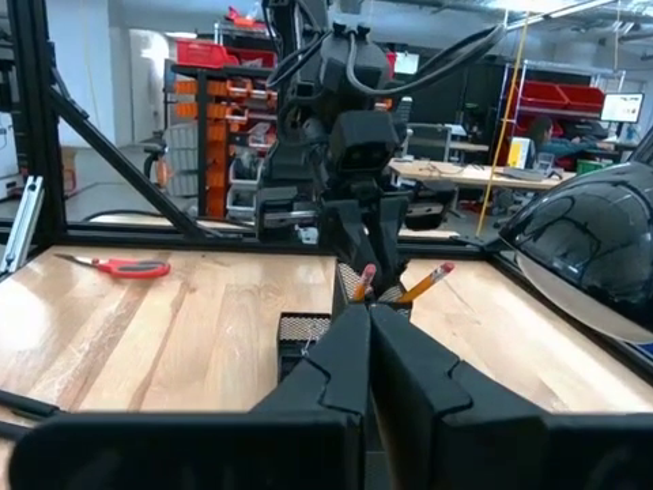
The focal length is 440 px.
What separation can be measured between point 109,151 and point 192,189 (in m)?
2.034

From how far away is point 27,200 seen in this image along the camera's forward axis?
2.057 feet

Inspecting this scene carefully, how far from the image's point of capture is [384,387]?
0.084 m

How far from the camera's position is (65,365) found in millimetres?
397

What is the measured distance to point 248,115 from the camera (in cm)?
239.9

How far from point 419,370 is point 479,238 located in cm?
81.0

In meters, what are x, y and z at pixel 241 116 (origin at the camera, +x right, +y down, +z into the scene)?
(-0.465, -0.701, 2.399)

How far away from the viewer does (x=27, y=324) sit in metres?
0.456

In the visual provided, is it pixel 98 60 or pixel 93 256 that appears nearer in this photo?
pixel 93 256

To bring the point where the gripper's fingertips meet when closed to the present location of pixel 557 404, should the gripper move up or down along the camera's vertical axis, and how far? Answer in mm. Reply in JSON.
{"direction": "down", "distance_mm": 129}

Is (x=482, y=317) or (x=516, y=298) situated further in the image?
(x=516, y=298)

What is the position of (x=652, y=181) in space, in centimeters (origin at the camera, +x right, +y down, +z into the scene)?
(18.0, -3.5, 24.3)

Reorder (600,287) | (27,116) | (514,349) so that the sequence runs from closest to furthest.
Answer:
(600,287) < (514,349) < (27,116)

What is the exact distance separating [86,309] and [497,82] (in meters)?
4.165

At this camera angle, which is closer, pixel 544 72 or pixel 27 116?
pixel 27 116

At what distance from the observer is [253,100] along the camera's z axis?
239.1 centimetres

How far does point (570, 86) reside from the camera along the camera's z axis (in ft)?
12.674

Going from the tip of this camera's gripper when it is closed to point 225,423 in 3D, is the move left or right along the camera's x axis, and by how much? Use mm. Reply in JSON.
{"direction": "left", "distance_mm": 18}

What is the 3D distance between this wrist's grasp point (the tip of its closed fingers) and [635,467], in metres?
0.076

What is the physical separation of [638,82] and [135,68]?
4983 mm

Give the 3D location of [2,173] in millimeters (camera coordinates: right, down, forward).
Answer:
(-2507, -552, 3353)

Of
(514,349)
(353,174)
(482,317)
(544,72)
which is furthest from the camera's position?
(544,72)

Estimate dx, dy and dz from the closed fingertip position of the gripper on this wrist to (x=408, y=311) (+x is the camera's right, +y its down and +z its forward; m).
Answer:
(0.055, 0.033, 0.241)

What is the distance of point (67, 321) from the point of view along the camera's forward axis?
0.469 meters

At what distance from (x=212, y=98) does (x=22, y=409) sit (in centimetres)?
233.4

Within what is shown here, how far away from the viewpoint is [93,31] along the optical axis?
13.373ft

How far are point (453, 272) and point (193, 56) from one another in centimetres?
226.5
